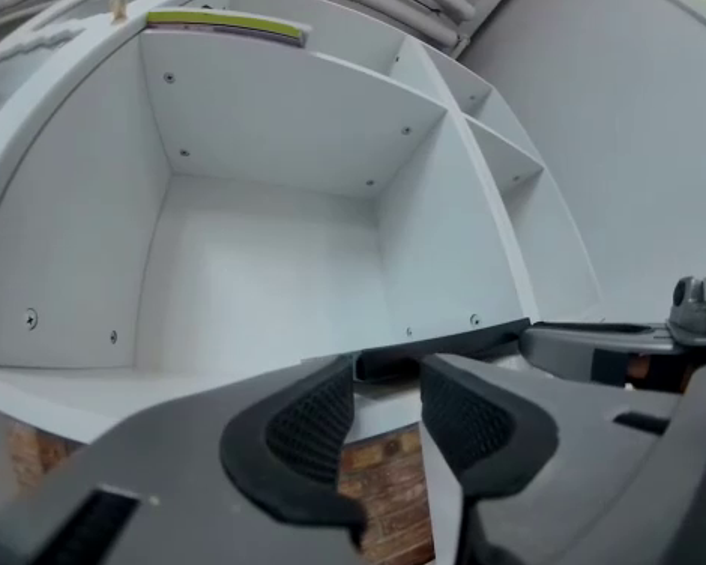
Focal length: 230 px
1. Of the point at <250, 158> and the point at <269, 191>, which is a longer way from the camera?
The point at <269, 191>.
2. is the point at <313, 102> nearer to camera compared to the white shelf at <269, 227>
Yes.
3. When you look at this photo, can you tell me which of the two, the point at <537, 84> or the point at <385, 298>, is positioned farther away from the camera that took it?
The point at <537, 84>.
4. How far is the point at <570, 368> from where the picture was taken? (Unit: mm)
Approximately 92 millimeters.
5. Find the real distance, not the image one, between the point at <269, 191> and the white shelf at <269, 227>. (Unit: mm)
Approximately 70 millimeters.
